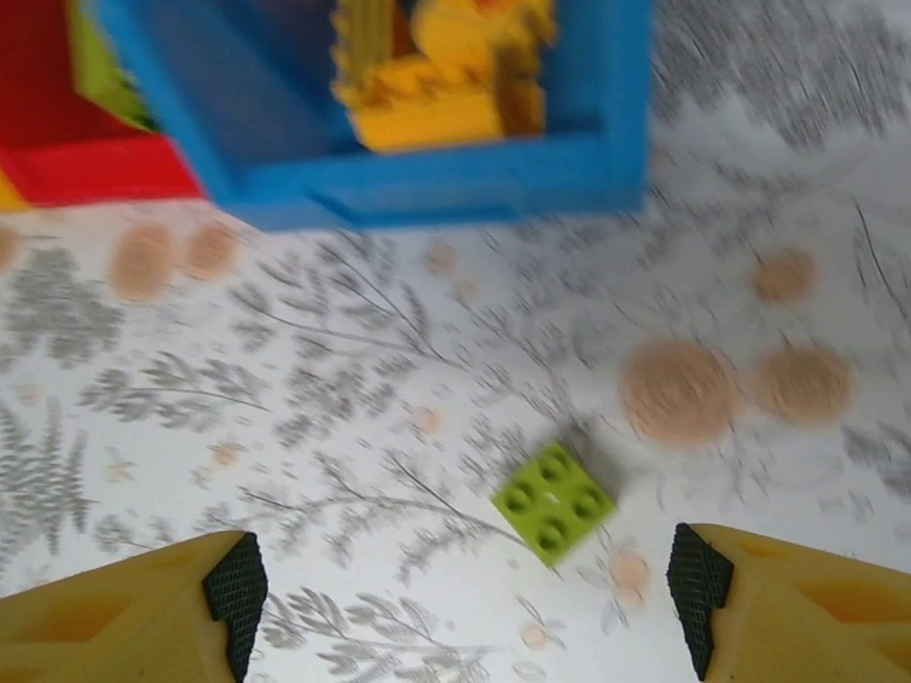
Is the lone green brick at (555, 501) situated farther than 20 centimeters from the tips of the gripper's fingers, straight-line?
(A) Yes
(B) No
B

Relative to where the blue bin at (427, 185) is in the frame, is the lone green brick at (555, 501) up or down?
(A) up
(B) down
B

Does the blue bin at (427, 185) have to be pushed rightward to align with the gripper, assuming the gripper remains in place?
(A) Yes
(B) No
A

